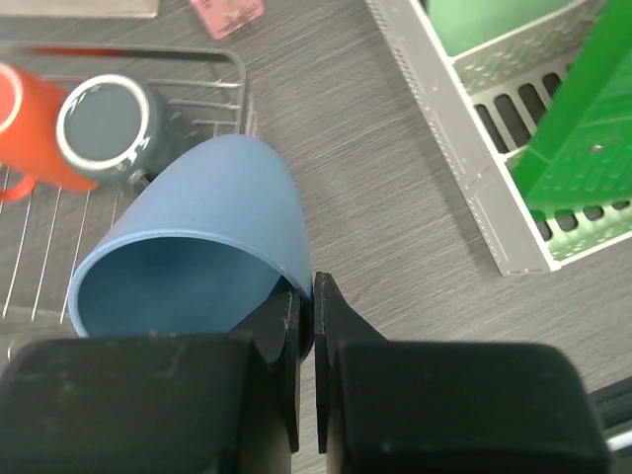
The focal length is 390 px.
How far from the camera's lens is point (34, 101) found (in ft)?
0.896

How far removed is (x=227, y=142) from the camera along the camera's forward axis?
0.160 m

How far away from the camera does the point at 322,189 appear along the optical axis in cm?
36.3

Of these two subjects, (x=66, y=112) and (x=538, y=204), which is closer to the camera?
(x=66, y=112)

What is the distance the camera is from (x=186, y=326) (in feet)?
0.515

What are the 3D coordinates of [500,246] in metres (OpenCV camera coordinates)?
(0.149, 0.008, 0.314)

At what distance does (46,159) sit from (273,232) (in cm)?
27.1

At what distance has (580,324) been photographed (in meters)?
0.322

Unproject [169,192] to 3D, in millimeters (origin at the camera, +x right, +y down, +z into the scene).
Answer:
(-47, -14, 122)

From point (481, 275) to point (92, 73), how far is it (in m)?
0.441

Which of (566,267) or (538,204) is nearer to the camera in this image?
(538,204)

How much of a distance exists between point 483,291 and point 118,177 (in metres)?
0.306

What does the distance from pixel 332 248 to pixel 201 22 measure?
275 millimetres

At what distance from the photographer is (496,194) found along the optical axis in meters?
0.284

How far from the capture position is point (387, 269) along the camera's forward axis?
346mm

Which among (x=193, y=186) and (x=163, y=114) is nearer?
(x=193, y=186)

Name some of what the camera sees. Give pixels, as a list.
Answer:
- light blue mug [197, 237]

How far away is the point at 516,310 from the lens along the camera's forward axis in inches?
12.97
